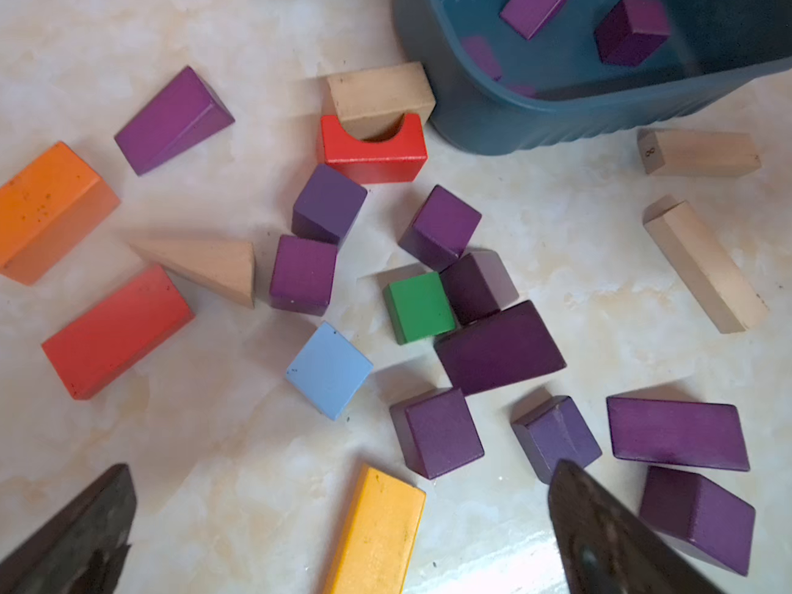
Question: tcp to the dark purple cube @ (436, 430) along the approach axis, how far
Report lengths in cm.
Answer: Approximately 6.7 cm.

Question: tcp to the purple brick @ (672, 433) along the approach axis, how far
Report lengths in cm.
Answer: Approximately 8.8 cm.

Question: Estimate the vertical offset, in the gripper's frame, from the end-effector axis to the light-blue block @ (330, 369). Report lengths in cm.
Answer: Shift 4.2 cm down.

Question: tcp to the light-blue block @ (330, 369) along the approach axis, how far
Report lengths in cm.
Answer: Approximately 7.9 cm.

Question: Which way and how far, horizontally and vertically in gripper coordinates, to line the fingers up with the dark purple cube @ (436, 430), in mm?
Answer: Move the gripper 44 mm to the right and 63 mm down.

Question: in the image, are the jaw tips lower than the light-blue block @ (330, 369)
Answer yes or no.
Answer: Yes.

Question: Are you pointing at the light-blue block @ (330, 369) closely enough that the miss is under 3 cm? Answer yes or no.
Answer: No.

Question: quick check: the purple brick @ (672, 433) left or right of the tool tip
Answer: I'm going with right.

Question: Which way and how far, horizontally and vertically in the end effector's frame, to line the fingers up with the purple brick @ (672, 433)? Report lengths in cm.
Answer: The sideways and vertical offset from the gripper's axis to the purple brick @ (672, 433) is 17.5 cm to the right and 9.0 cm down.

